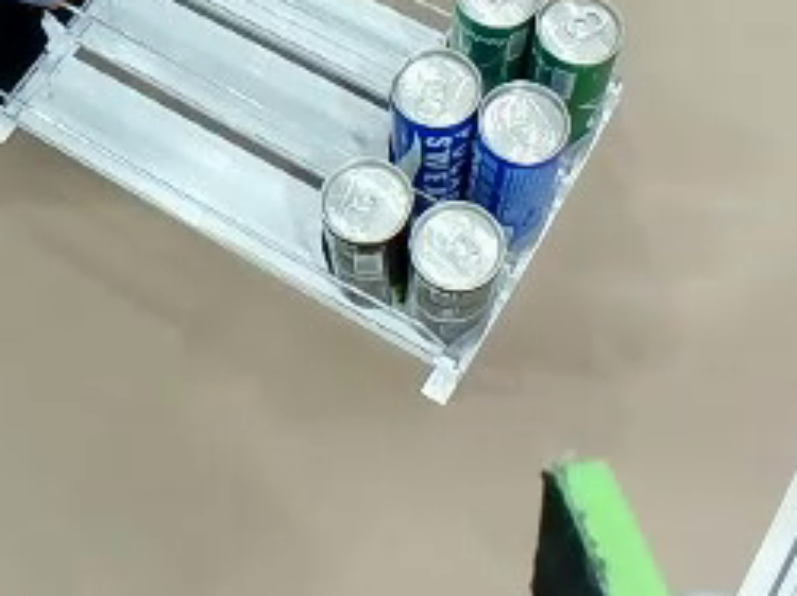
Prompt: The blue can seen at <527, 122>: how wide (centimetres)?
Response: It's about 4.6 cm across.

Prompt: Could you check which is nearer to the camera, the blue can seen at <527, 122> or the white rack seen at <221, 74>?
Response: The blue can, by the look of it.

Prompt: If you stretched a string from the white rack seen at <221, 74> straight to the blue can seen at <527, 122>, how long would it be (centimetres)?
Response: Just about 26.3 cm.

